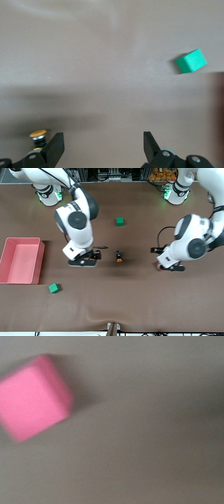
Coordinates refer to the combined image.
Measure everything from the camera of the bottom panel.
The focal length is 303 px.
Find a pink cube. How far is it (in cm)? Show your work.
Position in the image: (29, 397)
Edges: (12, 373), (48, 428)
Apparent size = √((48 − 12)² + (428 − 373)²) = 66 px
True size ≈ 6.1 cm
Distance from the camera = focal length × true size ÷ apparent size = 303 × 6.1 ÷ 66 = 28.0 cm
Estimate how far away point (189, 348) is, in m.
0.33
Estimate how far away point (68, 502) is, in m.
0.42
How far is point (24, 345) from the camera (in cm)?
32.1
